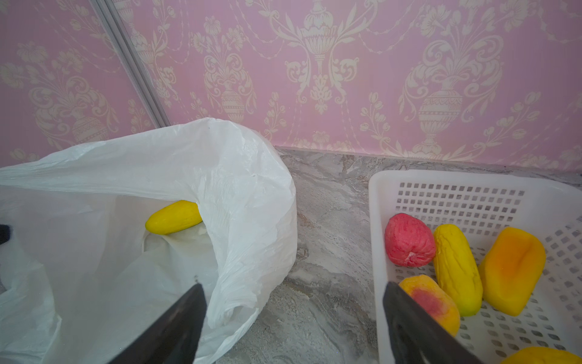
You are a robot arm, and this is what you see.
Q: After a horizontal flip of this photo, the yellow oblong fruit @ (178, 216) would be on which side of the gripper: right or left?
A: right
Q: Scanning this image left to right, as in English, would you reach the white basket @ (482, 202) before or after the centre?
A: after
